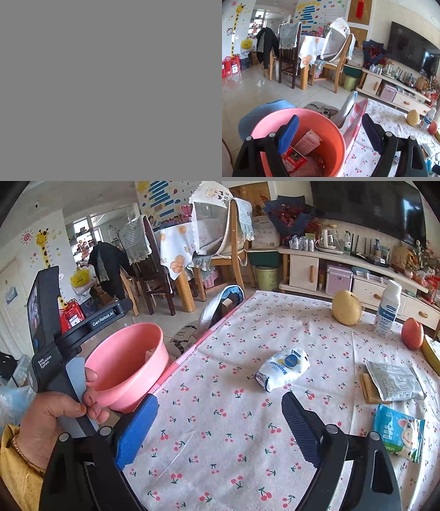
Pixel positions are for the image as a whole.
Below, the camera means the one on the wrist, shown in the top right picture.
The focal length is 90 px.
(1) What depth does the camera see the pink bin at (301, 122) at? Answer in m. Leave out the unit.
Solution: 0.249
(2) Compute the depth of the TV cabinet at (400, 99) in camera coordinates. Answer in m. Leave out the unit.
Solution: 1.144
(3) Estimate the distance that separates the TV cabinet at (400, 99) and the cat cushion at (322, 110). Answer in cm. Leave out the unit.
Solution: 127.5
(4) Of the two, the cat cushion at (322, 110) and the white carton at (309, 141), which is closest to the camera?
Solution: white carton
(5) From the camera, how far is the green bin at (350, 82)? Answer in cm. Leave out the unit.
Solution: 150.4
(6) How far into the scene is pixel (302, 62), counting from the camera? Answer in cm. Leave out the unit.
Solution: 111.5
